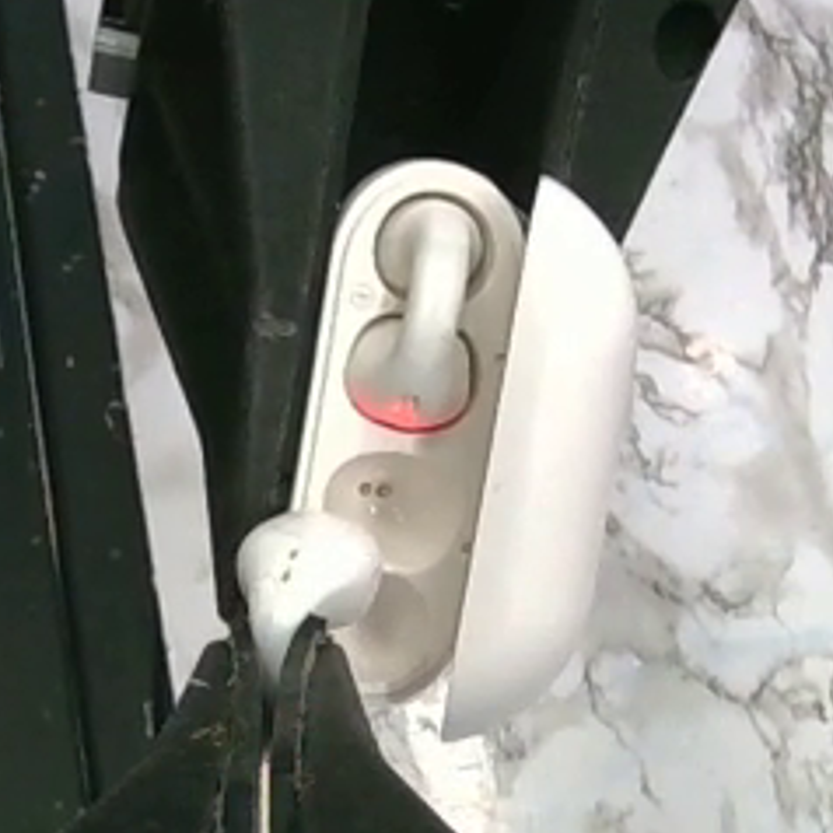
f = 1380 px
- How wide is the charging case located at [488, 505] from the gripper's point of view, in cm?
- Close to 3.6cm.
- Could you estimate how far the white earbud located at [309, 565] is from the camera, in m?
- The depth is 0.147m.
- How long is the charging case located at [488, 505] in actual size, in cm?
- It's about 6.0cm long.
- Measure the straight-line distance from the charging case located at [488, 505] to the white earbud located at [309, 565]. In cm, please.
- Somewhere around 2.1cm.
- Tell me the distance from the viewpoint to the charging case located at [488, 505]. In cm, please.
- I'd say 15.1cm.
